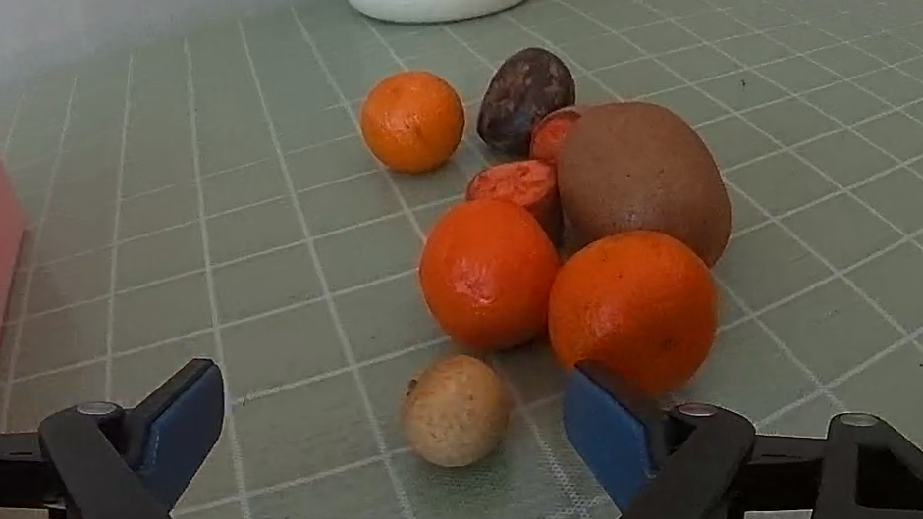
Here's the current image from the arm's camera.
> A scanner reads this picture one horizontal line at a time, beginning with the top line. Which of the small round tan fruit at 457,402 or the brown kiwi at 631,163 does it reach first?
the brown kiwi
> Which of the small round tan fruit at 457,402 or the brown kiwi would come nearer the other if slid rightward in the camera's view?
the small round tan fruit
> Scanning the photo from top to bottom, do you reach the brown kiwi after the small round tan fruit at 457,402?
no
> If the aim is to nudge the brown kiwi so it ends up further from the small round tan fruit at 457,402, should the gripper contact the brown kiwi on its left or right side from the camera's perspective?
left
